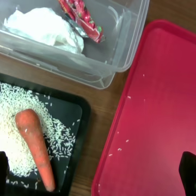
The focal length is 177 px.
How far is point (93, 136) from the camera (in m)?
0.340
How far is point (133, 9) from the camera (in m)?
0.336
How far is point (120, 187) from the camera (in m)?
0.336
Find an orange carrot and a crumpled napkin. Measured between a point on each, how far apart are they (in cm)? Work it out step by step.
Orange carrot: at (36, 147), depth ≈ 28.9 cm
Crumpled napkin: at (43, 27), depth ≈ 29.9 cm
Difference in the image plane ≈ 20.1 cm
Depth difference = 29.9 - 28.9 = 1.0 cm
Straight-line distance = √(difference in the image plane² + depth difference²) = √(20.1² + 1.0²) = 20.1 cm
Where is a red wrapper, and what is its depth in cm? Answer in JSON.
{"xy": [81, 19], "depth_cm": 33.4}
